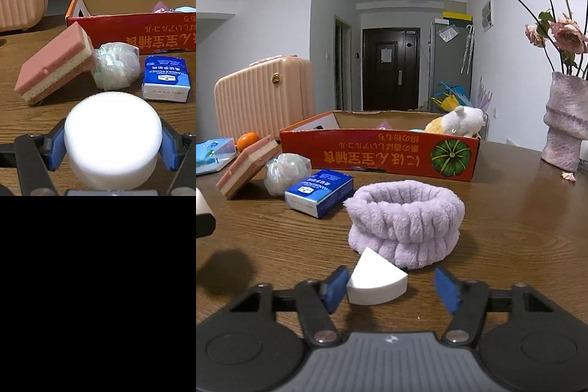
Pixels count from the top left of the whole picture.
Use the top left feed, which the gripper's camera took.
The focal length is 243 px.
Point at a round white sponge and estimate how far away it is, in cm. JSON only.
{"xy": [112, 133], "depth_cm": 12.2}
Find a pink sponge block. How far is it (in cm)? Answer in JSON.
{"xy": [54, 65], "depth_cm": 26.0}
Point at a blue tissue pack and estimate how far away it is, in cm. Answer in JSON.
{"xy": [165, 78], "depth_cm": 27.5}
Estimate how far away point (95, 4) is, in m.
0.570
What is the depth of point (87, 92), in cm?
30.2
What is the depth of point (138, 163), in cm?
11.0
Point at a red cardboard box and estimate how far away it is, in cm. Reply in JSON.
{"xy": [160, 36], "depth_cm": 37.7}
